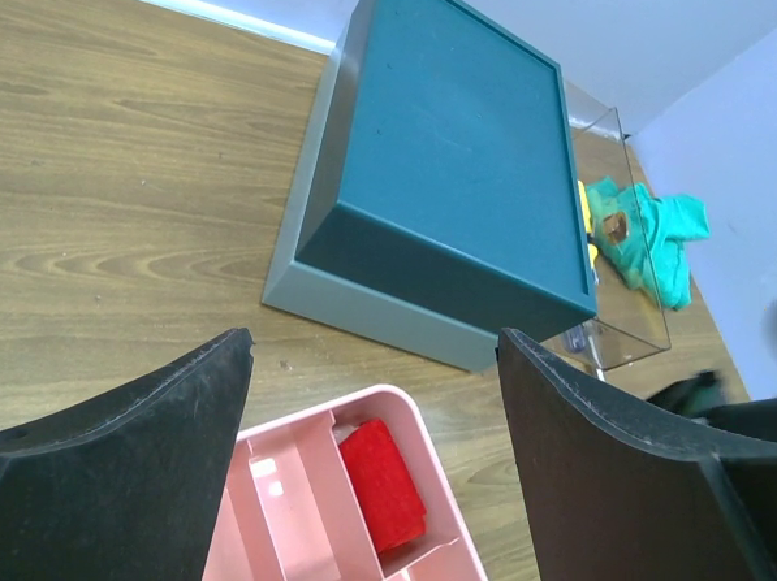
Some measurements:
approach-axis distance from the gripper tips to the pink tray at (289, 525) = 16 millimetres
lateral correction for the pink tray = left
